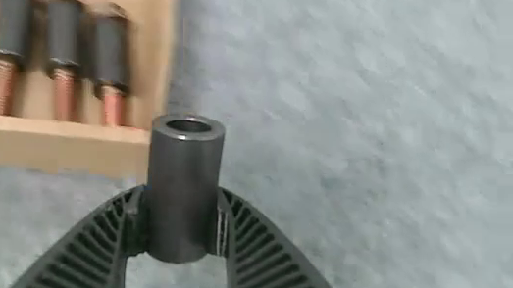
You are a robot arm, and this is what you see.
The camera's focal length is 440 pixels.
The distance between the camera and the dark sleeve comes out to 4.4 in.
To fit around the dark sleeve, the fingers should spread 0.8 in.
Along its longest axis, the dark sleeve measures 1.6 in.
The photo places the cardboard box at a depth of 6.6 in.
